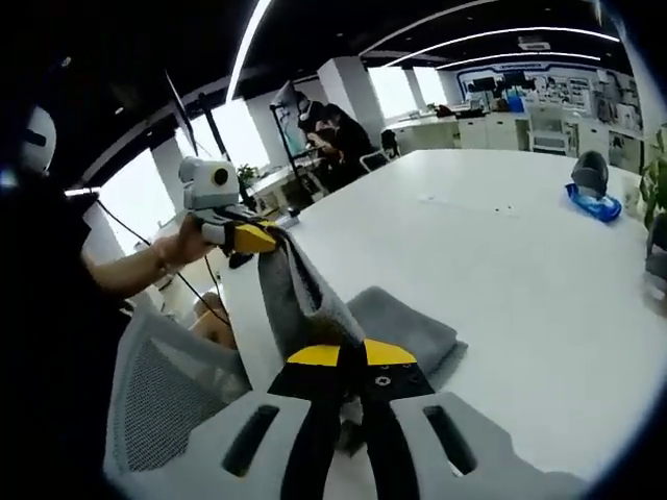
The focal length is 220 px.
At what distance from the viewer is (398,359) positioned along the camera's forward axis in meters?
0.083

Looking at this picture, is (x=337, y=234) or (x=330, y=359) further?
(x=337, y=234)

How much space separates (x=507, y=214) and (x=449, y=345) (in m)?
0.343

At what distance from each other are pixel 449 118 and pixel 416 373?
348.4 centimetres

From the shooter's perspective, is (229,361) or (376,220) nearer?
(229,361)

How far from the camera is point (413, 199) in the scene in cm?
61.7

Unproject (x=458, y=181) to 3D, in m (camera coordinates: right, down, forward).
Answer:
(0.356, -0.194, 0.615)

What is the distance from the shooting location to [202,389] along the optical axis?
0.209 m

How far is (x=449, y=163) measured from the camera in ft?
2.621

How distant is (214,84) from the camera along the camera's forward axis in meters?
2.576

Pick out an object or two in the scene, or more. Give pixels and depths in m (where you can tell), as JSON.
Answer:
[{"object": "grey towel", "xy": [401, 326], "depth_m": 0.279}, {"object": "white table", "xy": [501, 271], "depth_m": 0.283}, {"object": "mesh office chair", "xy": [166, 400]}, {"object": "raised strip", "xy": [297, 297]}]

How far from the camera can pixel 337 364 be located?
0.272 ft

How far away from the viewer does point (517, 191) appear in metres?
0.449

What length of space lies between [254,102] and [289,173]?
2.926 m

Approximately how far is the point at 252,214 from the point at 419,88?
6718mm

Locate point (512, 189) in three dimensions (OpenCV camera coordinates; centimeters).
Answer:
(45.8, -14.8, 46.5)

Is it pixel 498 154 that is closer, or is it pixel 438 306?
pixel 438 306

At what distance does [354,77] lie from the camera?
11.732 feet
